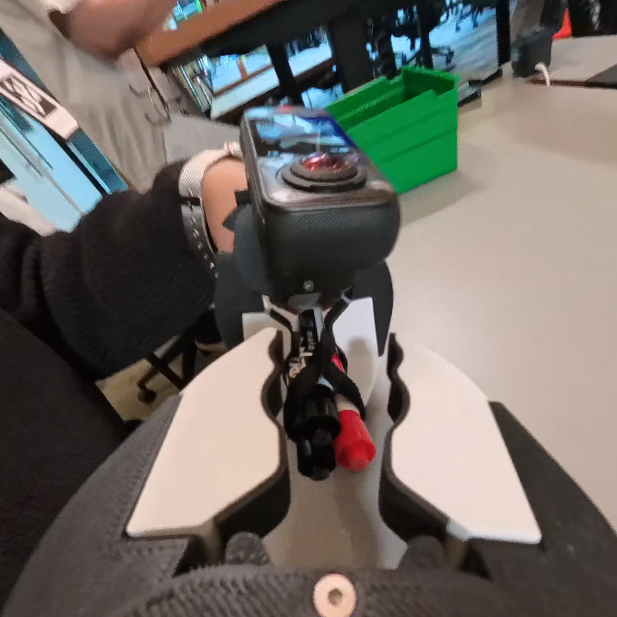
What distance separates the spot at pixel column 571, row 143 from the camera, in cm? Roughly 42.7 cm
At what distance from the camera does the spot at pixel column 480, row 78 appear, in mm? Roughly 726 mm
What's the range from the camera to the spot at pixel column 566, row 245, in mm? Roughly 300 mm
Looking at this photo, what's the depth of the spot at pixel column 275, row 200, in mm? Roughly 104 mm
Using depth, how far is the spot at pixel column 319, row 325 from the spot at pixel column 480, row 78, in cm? Roughly 75.3 cm
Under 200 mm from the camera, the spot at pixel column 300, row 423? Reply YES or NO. YES
